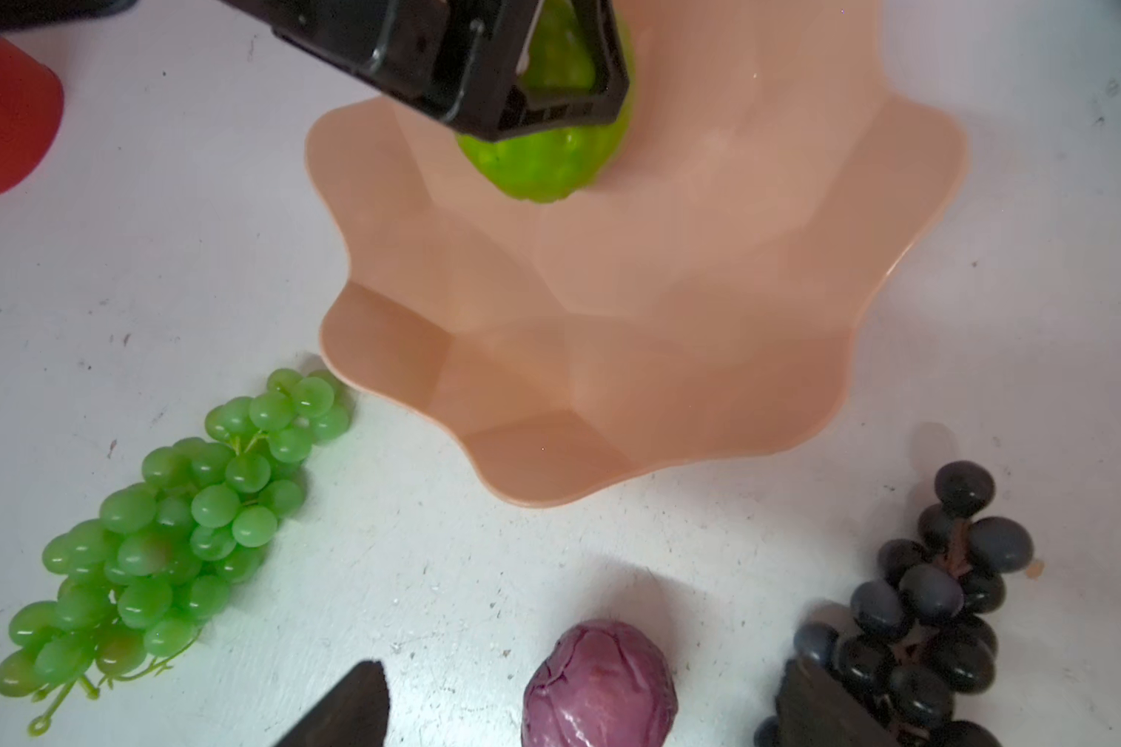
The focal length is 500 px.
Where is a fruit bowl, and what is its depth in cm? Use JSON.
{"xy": [619, 332], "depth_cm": 23.6}
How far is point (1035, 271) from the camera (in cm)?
21.2
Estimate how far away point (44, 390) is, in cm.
31.8
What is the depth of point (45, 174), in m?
0.357
